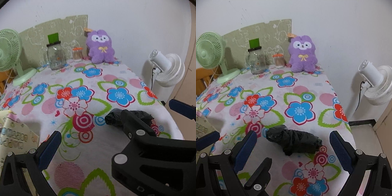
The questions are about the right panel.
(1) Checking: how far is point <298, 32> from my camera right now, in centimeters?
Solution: 45.7cm
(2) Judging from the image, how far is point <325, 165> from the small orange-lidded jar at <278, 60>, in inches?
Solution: 19.3in
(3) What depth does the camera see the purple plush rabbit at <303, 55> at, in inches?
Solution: 16.5in
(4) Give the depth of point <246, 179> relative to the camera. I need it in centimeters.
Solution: 11.6cm
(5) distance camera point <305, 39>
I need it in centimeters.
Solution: 44.6cm
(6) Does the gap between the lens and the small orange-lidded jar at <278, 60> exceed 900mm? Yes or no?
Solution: no
